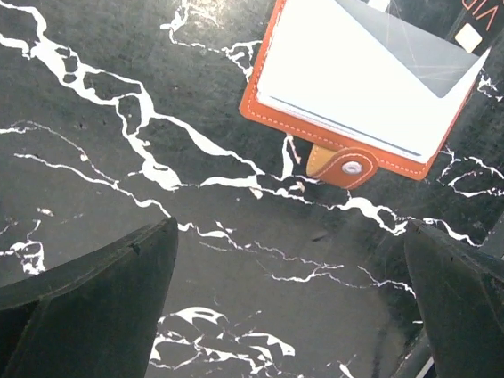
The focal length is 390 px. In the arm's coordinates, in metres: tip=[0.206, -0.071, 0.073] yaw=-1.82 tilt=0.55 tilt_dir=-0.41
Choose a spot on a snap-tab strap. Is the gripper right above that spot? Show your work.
Snap-tab strap: pixel (342, 168)
Going straight down, the gripper lands at: (279, 181)
Offset right in the picture ≈ 0.027 m
Offset up in the picture ≈ 0.015 m
Picture right, in the arm's axes = (cos(yaw), sin(yaw)) = (cos(-1.82), sin(-1.82)) = (-0.247, -0.969)
Picture up, in the arm's axes = (-sin(yaw), cos(yaw)) = (0.969, -0.247)
Move = offset right * picture right + offset up * picture up = 0.027 * (-0.247, -0.969) + 0.015 * (0.969, -0.247) = (0.008, -0.030) m
Goal = tip + move = (0.206, -0.071) + (0.008, -0.030) = (0.214, -0.101) m
Length of the move = sqrt(0.008^2 + (-0.030)^2) = 0.031 m
Lined up (within 0.02 m)? 0.031 >= 0.02, so no
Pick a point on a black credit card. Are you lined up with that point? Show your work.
Black credit card: pixel (452, 0)
Going straight down, the gripper lands at: (279, 181)
Offset right in the picture ≈ 0.077 m
Offset up in the picture ≈ 0.087 m
Picture right, in the arm's axes = (cos(yaw), sin(yaw)) = (cos(-1.82), sin(-1.82)) = (-0.247, -0.969)
Picture up, in the arm's axes = (-sin(yaw), cos(yaw)) = (0.969, -0.247)
Move = offset right * picture right + offset up * picture up = 0.077 * (-0.247, -0.969) + 0.087 * (0.969, -0.247) = (0.065, -0.096) m
Goal = tip + move = (0.206, -0.071) + (0.065, -0.096) = (0.271, -0.167) m
Length of the move = sqrt(0.065^2 + (-0.096)^2) = 0.116 m
Lined up (within 0.02 m)? 0.116 >= 0.02, so no
